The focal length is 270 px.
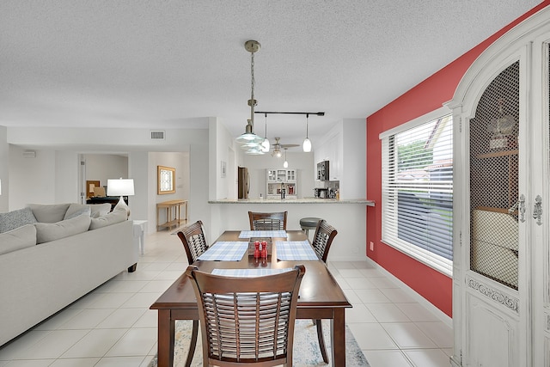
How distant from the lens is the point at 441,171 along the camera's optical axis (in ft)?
8.59

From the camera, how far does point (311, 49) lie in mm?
2240

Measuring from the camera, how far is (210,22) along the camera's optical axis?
1.87 metres

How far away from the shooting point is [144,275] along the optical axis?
151 inches

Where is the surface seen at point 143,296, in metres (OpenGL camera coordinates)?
(-1.52, -1.31, -3.12)

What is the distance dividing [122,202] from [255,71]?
3.28m

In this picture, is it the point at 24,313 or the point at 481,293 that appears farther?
the point at 24,313

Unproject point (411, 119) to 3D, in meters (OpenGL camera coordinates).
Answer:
(1.59, 0.75, -3.17)

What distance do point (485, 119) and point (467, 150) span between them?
0.67ft

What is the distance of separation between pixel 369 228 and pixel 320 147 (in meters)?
2.96

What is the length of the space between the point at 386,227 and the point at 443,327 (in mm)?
1544

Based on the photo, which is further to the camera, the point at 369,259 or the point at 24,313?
the point at 369,259

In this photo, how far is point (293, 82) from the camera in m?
2.96

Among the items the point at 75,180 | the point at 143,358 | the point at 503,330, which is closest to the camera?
the point at 503,330

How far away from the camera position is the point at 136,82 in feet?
9.78

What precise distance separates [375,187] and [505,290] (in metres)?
2.82

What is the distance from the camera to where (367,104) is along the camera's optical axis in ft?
12.3

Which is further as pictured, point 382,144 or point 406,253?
point 382,144

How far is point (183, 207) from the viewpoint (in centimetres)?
970

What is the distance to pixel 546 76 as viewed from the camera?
1.24 metres

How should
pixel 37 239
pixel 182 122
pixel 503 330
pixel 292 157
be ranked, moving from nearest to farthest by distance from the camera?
1. pixel 503 330
2. pixel 37 239
3. pixel 182 122
4. pixel 292 157

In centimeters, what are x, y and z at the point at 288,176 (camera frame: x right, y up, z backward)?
(45, 23, -915)

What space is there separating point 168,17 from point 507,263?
2535 mm
